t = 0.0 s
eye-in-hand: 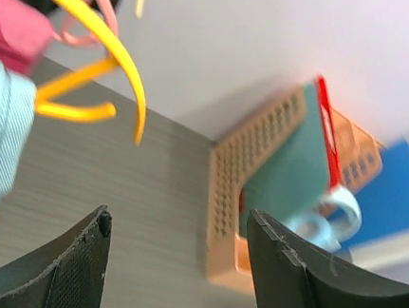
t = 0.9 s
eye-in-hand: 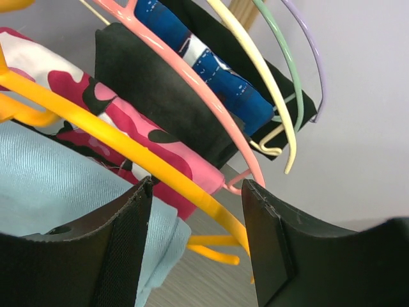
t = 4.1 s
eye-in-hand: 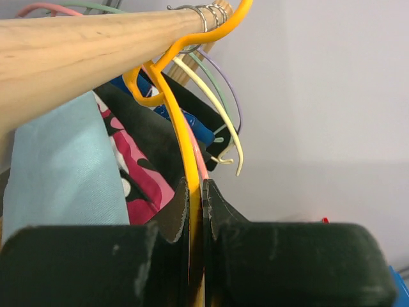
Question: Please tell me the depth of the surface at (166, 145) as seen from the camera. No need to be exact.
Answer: about 43 cm

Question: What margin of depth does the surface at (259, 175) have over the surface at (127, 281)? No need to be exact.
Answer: about 74 cm

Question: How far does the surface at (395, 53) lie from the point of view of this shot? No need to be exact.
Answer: about 55 cm

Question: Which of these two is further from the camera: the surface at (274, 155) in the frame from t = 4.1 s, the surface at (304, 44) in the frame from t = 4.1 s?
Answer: the surface at (274, 155) in the frame from t = 4.1 s

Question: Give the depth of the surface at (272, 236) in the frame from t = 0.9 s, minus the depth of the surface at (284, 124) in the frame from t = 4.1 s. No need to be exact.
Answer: -59 cm

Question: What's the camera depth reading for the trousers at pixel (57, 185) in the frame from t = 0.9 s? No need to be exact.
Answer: about 17 cm

